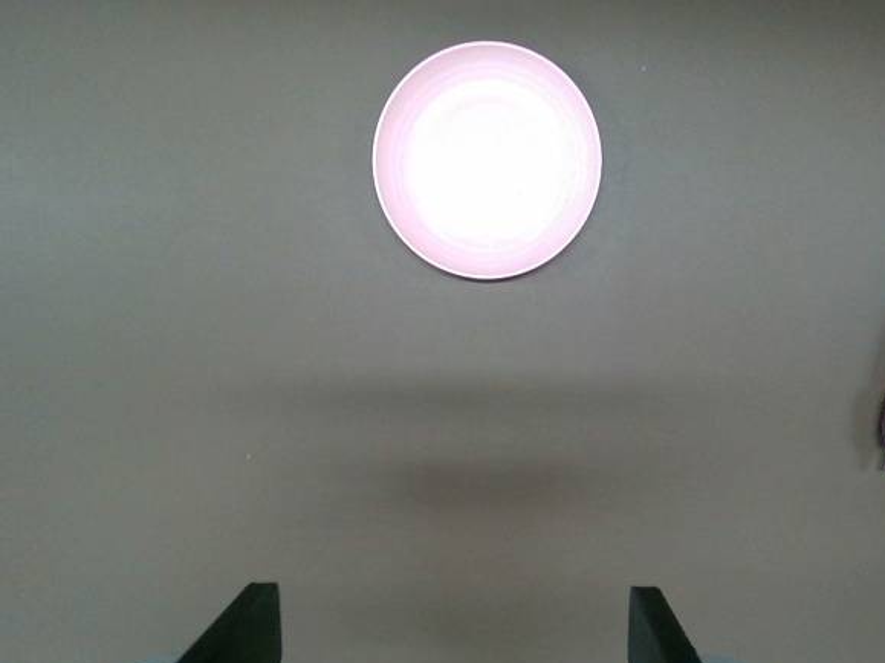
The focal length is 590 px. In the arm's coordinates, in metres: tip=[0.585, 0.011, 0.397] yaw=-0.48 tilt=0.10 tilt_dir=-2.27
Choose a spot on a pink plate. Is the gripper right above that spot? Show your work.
Pink plate: at (486, 144)
Where the gripper would land: (492, 359)
Offset right in the picture ~ -0.002 m
Offset up in the picture ~ 0.193 m
Picture right, in the arm's axes = (cos(yaw), sin(yaw)) = (cos(-0.48), sin(-0.48)) = (0.887, -0.462)
Picture up, in the arm's axes = (-sin(yaw), cos(yaw)) = (0.462, 0.887)
Move = offset right * picture right + offset up * picture up = -0.002 * (0.887, -0.462) + 0.193 * (0.462, 0.887) = (0.087, 0.172) m
Target = tip + move = (0.585, 0.011) + (0.087, 0.172) = (0.672, 0.183) m
Length of the move = sqrt(0.087**2 + 0.172**2) = 0.193 m
Lined up (within 0.02 m)? 0.193 >= 0.02, so no
